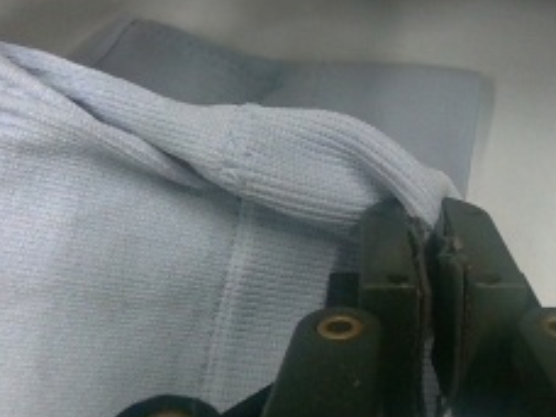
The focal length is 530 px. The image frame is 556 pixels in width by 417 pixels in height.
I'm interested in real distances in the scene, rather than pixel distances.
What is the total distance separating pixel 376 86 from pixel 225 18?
0.074 m

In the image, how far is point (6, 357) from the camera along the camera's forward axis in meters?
0.168

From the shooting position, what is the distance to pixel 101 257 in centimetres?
17.3

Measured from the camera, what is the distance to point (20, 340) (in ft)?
0.555

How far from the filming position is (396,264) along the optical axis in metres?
0.086

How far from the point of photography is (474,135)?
17.3cm

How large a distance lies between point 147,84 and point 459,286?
0.151 meters

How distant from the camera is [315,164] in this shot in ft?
0.411

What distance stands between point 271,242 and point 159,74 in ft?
0.260

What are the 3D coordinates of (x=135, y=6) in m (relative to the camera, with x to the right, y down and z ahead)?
(-0.057, -0.084, 0.235)

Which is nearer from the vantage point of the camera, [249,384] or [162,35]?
[249,384]

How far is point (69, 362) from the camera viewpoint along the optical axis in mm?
168

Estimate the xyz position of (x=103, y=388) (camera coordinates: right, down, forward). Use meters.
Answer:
(-0.051, 0.054, 0.166)

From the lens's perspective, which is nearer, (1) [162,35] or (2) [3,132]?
(2) [3,132]

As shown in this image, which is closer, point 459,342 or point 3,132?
point 459,342

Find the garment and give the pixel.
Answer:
(318, 159)

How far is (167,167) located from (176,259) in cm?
3.0

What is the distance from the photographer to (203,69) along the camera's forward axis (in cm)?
19.6
